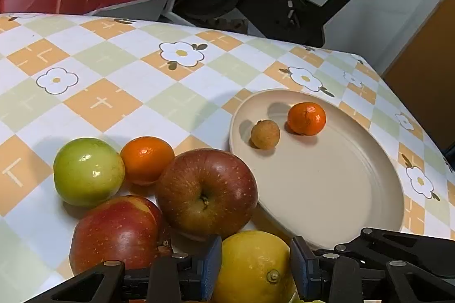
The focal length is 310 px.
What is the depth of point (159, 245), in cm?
15.1
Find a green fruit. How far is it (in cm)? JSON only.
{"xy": [90, 171], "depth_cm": 16.9}
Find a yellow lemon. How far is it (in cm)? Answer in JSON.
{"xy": [254, 281], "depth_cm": 14.8}
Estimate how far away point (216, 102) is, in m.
0.315
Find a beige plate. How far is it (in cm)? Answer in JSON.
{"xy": [330, 184], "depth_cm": 30.1}
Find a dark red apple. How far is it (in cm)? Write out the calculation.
Pixel: (206, 193)
Edge pixels: (155, 193), (257, 193)
Span in the image = 257 − 155 = 102 px
Real span ≈ 6.3 cm
Depth = focal length × real span / span in the image = 310 × 6.3 / 102 = 19.1 cm
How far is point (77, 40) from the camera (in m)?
0.291
